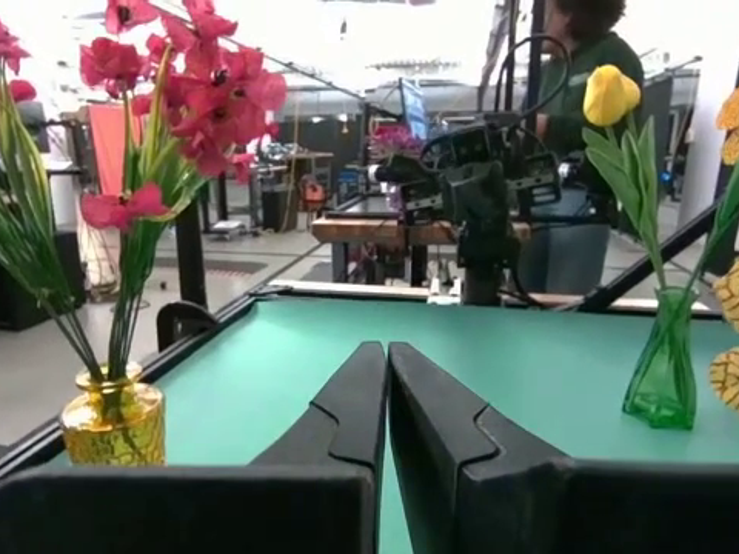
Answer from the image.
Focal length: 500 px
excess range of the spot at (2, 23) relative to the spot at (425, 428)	21.9 cm.
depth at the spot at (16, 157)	31.1 cm.
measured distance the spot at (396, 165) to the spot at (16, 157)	44.0 cm.
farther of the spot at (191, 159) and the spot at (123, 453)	The spot at (123, 453).
